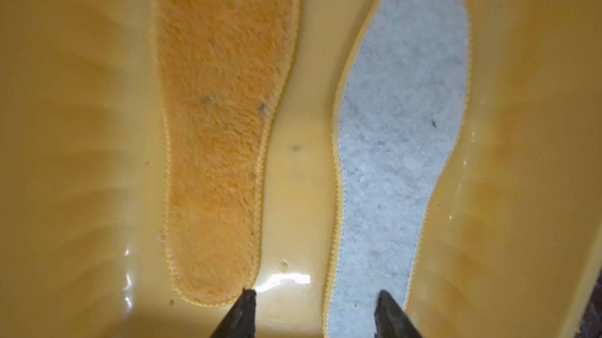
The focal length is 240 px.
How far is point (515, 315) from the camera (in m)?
0.120
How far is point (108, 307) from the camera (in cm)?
15.2
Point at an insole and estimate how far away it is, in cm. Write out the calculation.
Location: (400, 100)
Endpoints: (335, 146), (438, 175)
Span in pixels = sqrt((438 - 335)^2 + (175 - 146)^2) = 107 px
Physical span: about 6.9 cm
Depth = focal length * physical span / span in pixels = 240 * 6.9 / 107 = 15.5 cm
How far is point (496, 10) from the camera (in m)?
0.143
